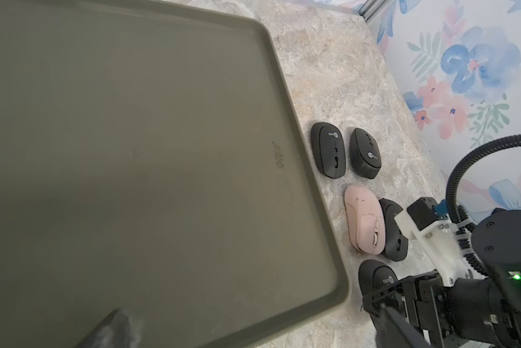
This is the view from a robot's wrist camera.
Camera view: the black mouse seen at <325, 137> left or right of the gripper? Right
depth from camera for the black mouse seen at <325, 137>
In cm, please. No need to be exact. About 52 centimeters
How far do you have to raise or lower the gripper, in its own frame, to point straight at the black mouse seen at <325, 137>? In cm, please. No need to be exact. 13 centimeters down
